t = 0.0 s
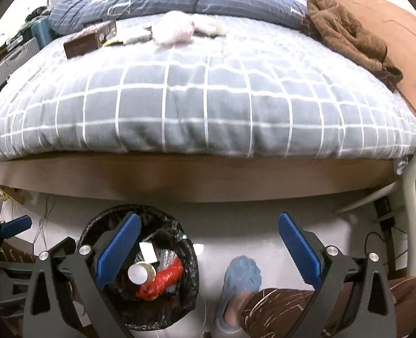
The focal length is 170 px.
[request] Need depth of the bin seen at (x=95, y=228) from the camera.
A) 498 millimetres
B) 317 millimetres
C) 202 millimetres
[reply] B
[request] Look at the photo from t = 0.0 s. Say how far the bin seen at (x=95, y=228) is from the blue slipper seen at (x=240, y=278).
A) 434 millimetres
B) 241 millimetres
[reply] A
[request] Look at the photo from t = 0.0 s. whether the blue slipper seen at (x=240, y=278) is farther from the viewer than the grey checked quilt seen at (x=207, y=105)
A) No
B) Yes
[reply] B
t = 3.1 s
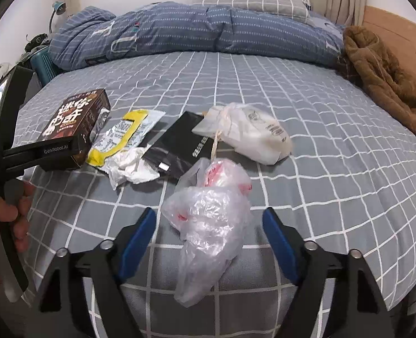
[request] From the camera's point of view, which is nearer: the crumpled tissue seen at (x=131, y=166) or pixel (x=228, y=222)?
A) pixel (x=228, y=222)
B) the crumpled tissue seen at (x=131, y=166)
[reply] A
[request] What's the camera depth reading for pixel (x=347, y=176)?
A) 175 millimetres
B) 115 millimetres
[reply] A
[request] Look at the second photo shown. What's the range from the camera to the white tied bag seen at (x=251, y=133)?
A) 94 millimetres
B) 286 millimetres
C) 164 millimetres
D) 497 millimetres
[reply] C
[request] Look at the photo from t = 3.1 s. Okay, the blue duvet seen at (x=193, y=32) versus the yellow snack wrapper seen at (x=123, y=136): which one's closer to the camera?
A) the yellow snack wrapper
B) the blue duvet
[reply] A
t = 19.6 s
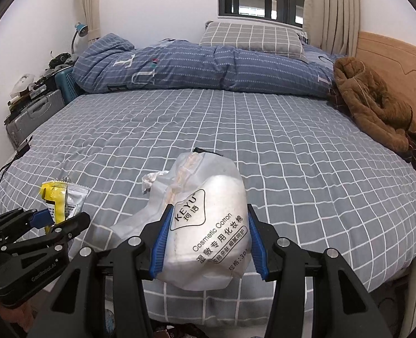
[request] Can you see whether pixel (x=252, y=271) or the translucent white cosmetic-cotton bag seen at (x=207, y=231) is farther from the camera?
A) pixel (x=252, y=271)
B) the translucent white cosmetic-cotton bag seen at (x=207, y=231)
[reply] A
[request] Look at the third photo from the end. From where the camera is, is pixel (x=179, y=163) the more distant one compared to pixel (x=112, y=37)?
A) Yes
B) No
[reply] B
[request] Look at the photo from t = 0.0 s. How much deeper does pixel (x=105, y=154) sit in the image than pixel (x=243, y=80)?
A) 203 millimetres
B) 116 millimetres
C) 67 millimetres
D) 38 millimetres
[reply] D
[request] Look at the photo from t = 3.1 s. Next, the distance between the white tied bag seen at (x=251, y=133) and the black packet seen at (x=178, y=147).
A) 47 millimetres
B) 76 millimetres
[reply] B
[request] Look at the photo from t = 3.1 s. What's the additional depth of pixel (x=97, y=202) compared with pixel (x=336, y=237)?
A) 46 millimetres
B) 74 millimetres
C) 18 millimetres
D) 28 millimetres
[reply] D
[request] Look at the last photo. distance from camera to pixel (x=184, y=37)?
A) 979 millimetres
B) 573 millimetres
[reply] A
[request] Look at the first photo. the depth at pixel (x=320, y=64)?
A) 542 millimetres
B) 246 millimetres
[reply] B
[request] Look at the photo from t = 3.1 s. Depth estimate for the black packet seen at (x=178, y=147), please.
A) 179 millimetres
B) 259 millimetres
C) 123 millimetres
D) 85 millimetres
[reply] A
